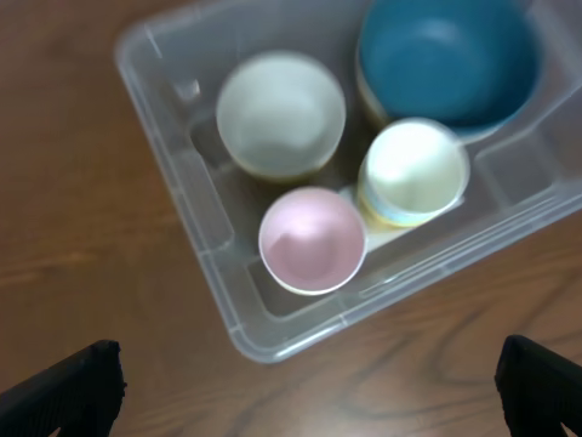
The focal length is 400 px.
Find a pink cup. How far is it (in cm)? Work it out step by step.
Location: (312, 238)
Edges: (258, 241), (365, 241)
Size in the image = 365 - 258 = 107 px
Physical size ≈ 7.6 cm
Depth = focal length * physical size / size in the image = 400 * 7.6 / 107 = 28.4 cm
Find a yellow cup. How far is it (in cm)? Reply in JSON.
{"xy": [414, 170], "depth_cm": 34.4}
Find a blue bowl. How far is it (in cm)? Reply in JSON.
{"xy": [449, 55], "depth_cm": 42.7}
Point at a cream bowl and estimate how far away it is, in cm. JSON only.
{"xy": [280, 115], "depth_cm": 41.8}
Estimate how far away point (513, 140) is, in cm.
44.3
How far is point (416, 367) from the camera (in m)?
0.393
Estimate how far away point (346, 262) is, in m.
0.285
